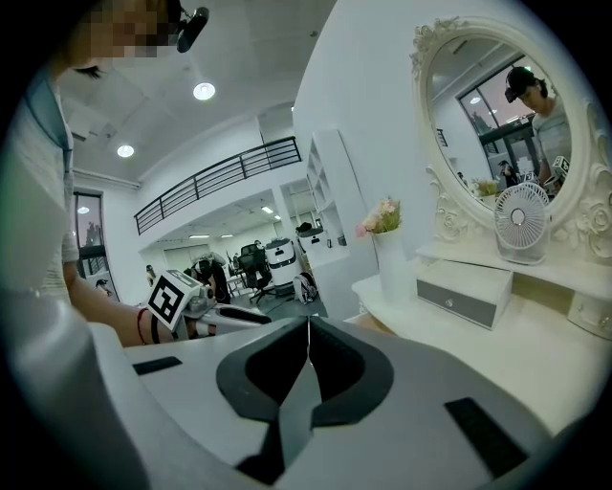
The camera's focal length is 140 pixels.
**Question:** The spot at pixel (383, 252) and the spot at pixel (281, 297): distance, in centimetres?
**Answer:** Close to 255.7 cm.

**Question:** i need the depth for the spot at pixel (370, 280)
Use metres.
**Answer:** 0.627 m, roughly.

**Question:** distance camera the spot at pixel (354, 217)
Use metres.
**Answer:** Somewhere near 1.203 m.

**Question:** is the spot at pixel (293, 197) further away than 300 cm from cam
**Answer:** Yep.

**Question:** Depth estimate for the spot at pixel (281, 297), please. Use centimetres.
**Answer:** It's roughly 262.7 cm from the lens.

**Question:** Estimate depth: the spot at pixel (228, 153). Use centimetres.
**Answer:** It's about 331.6 cm away.

